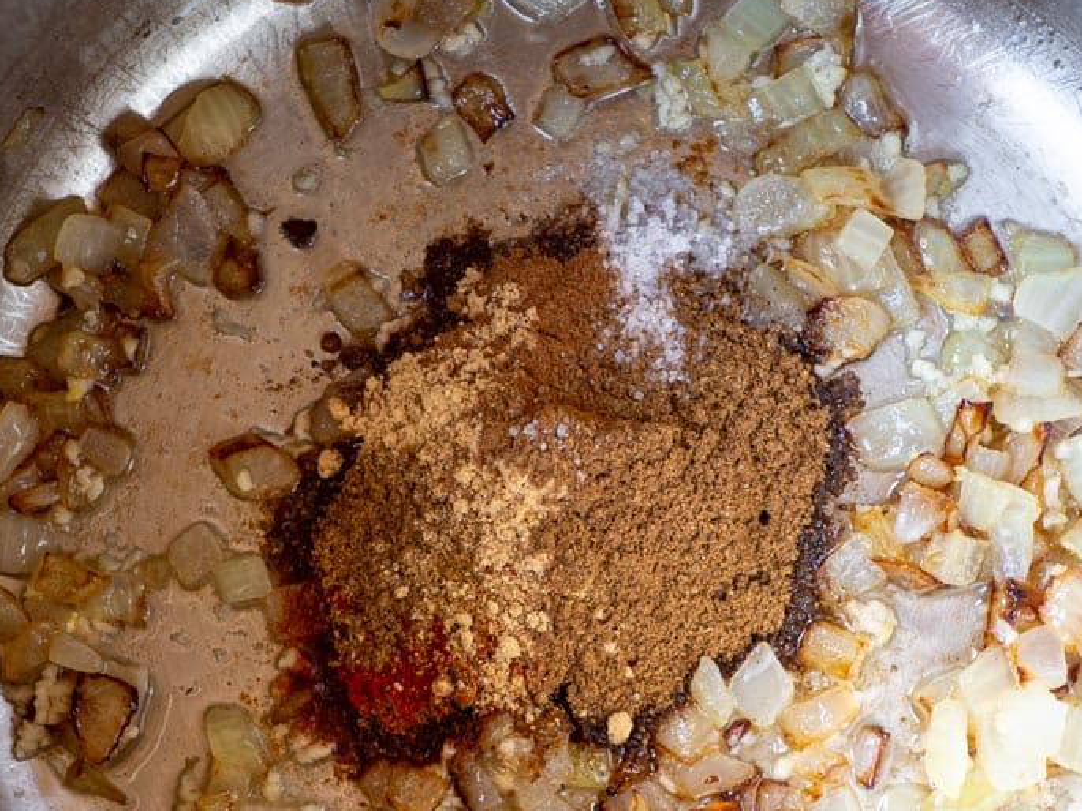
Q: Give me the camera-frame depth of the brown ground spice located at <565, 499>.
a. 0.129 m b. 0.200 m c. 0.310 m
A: b
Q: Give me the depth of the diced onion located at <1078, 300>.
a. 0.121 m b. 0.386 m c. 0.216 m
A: c
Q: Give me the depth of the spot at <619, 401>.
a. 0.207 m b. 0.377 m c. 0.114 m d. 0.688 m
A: a
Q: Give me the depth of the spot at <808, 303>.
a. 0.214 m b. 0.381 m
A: a
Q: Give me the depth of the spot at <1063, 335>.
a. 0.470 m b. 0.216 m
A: b
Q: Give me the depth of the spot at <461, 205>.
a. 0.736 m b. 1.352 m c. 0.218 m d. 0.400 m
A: c
